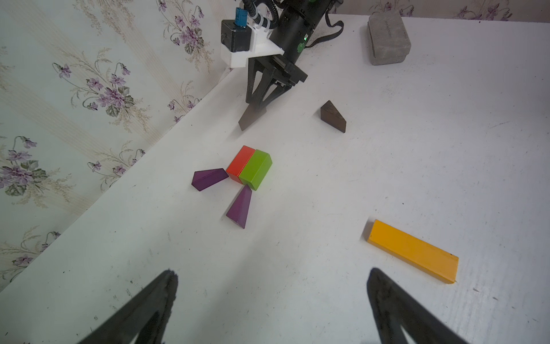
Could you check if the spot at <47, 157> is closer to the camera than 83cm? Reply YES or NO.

YES

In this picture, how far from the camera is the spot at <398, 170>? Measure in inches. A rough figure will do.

About 12in.

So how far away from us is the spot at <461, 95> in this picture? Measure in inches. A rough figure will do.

Approximately 14in.

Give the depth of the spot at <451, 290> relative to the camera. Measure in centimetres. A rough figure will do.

Close to 22cm.

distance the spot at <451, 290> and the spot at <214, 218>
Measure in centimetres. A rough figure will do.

About 33cm, straight-line.

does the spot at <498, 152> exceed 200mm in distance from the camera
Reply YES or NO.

YES

